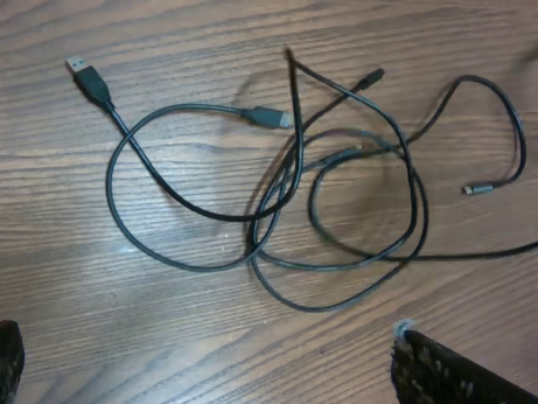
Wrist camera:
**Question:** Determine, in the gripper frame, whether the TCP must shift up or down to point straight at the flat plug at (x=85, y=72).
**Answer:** up

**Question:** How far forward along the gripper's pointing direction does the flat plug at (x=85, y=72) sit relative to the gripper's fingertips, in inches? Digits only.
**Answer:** 8.8

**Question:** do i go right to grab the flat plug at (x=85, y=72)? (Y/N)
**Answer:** N

